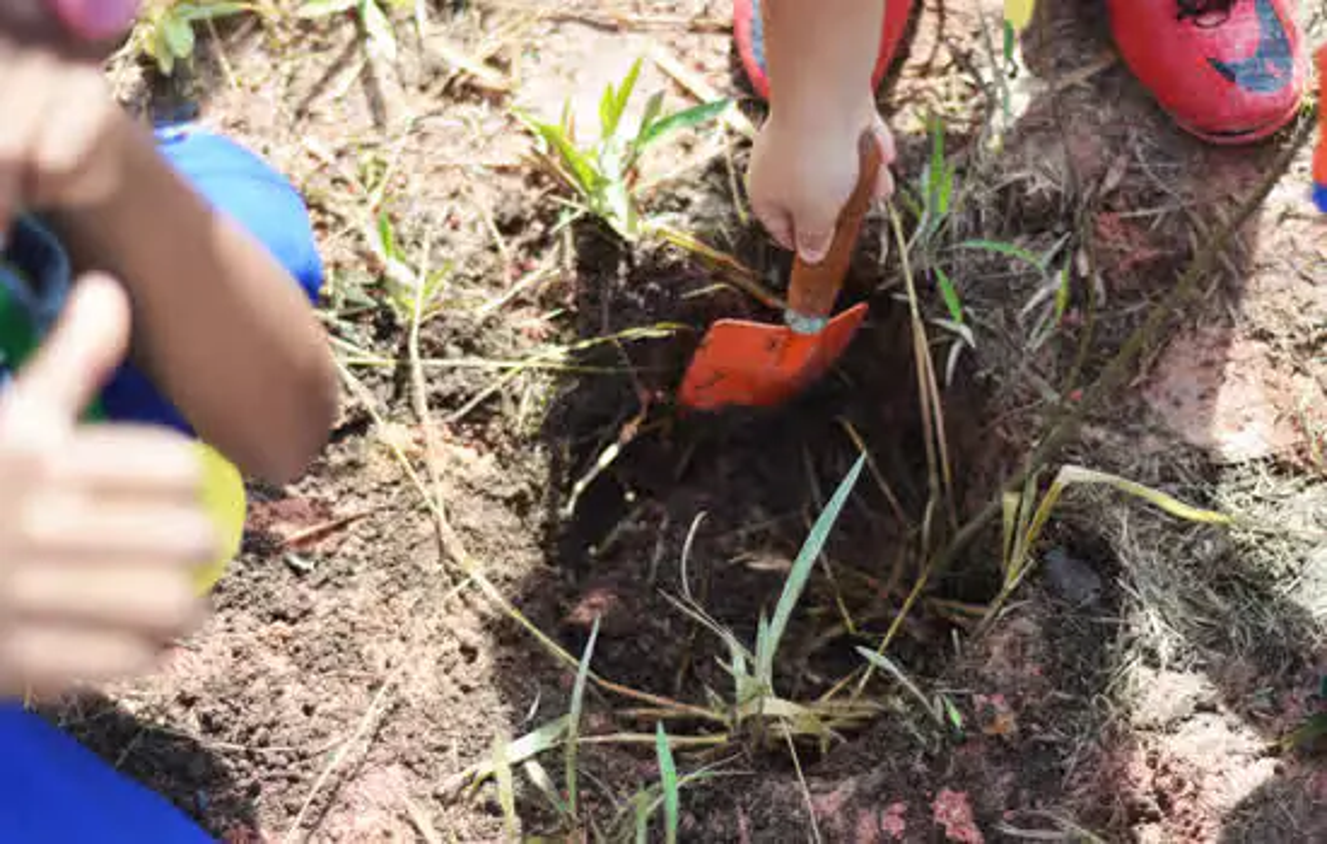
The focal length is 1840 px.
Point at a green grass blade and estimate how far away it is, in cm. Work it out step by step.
Pixel: (804, 572)
Edges: (756, 673), (862, 456)
Apparent size = sqrt((862 - 756)^2 + (673 - 456)^2) = 242 px
Physical size ≈ 13.6 cm
Distance from the camera = focal length * physical size / apparent size = 1840 * 13.6 / 242 = 103.4 cm
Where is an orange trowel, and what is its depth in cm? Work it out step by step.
Pixel: (802, 331)
Edges: (720, 408), (879, 148)
Apparent size = sqrt((879 - 720)^2 + (408 - 148)^2) = 305 px
Physical size ≈ 20.8 cm
Distance from the camera = focal length * physical size / apparent size = 1840 * 20.8 / 305 = 125.5 cm
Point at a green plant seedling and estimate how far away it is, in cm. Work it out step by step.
Pixel: (611, 153)
Edges: (563, 198), (725, 100)
Apparent size = sqrt((725 - 563)^2 + (198 - 100)^2) = 189 px
Physical size ≈ 12.8 cm
Distance from the camera = focal length * physical size / apparent size = 1840 * 12.8 / 189 = 124.6 cm
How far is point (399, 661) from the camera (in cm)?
114.0
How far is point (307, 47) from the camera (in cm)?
132.5
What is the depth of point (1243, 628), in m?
1.119
